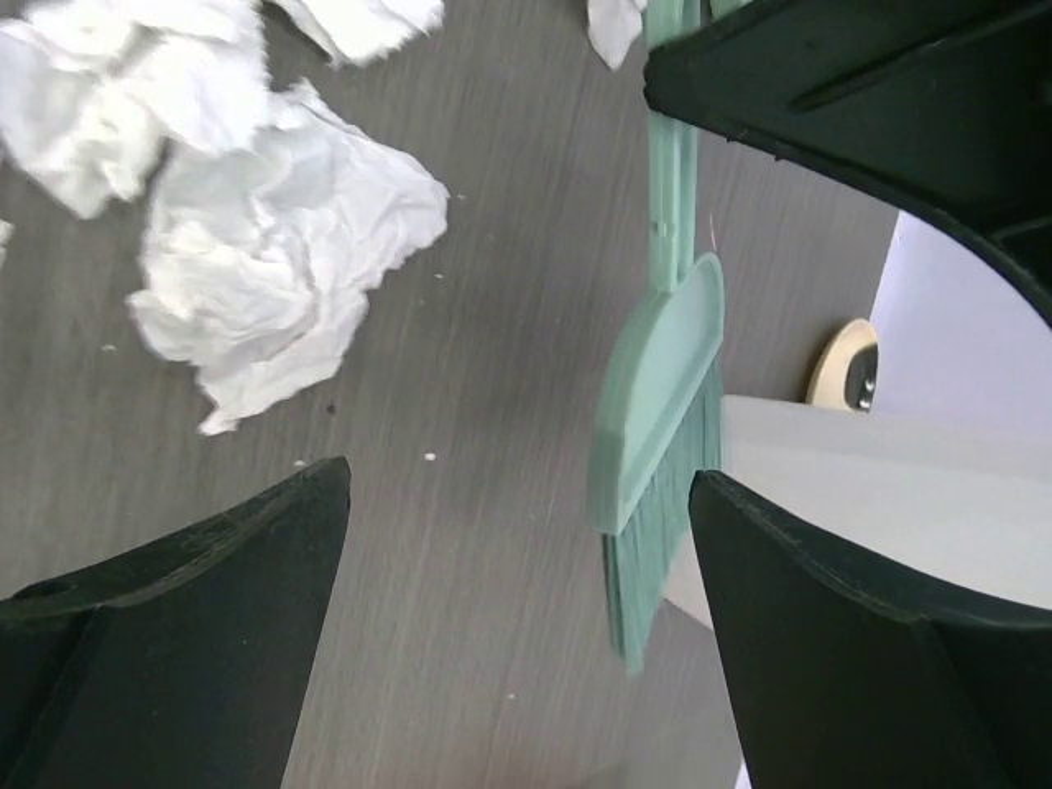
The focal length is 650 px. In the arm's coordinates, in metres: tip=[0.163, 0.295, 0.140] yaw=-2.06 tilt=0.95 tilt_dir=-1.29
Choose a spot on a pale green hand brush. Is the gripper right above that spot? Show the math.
Pale green hand brush: pixel (659, 419)
Going straight down, the gripper lands at: (305, 386)
Error right in the picture ≈ 0.058 m
Error up in the picture ≈ 0.000 m
Picture right, in the arm's axes = (cos(yaw), sin(yaw)) = (cos(-2.06), sin(-2.06)) = (-0.470, -0.883)
Picture up, in the arm's axes = (-sin(yaw), cos(yaw)) = (0.883, -0.470)
Move = error right × picture right + error up × picture up = 0.058 × (-0.470, -0.883) + 0.000 × (0.883, -0.470) = (-0.027, -0.051) m
Goal = tip + move = (0.163, 0.295) + (-0.027, -0.051) = (0.136, 0.244) m
Distance to move = √((-0.027)² + (-0.051)²) = 0.058 m
Lined up (within 0.02 m)? 0.058 ≥ 0.02, so no
